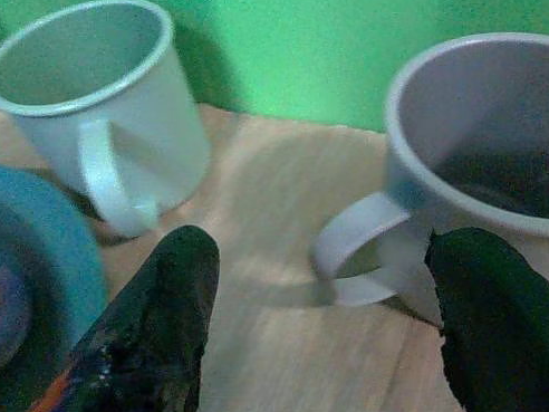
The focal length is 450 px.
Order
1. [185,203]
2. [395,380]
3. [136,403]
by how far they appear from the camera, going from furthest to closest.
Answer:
[185,203] > [395,380] > [136,403]

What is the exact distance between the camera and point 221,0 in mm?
209

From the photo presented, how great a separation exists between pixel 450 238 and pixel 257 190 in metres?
0.16

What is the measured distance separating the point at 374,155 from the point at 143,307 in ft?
0.64

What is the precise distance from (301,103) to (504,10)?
4.06 inches

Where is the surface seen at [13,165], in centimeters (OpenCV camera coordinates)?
(-15.9, -2.5, 28.5)

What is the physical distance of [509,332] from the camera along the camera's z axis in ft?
0.23

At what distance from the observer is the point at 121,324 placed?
0.219 feet

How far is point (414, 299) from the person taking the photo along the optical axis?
0.18 metres

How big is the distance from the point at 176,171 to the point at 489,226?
0.15 m

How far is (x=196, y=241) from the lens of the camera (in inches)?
3.67

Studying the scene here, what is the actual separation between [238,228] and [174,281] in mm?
152

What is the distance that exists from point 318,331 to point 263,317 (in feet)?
0.08

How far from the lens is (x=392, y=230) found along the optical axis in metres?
0.16

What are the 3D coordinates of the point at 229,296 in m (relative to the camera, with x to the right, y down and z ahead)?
(-0.020, 0.041, 0.208)

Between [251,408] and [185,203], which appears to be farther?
[185,203]

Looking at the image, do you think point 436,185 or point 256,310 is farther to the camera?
point 256,310

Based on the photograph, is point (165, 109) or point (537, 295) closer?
point (537, 295)

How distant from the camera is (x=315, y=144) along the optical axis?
0.25 meters

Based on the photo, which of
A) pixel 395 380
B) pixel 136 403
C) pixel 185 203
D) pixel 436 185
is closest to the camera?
pixel 136 403

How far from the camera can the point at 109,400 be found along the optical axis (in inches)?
2.32

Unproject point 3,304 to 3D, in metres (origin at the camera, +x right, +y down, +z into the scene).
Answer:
(-0.111, 0.040, 0.191)

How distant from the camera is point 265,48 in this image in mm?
219
